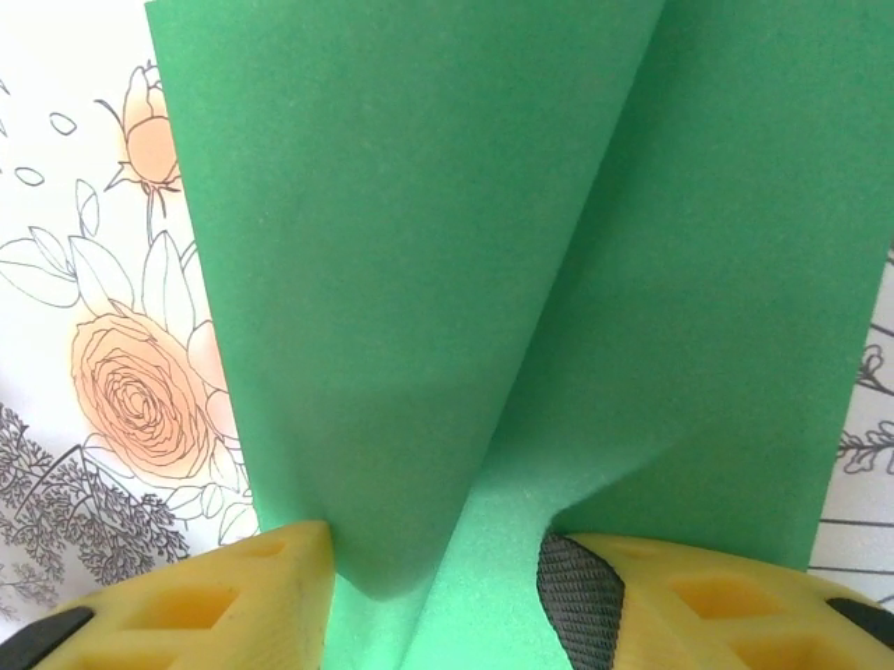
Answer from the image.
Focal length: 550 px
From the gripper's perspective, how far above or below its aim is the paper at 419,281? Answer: 4.8 cm up in the wrist view.
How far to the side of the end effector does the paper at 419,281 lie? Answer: Around 0.5 cm left.
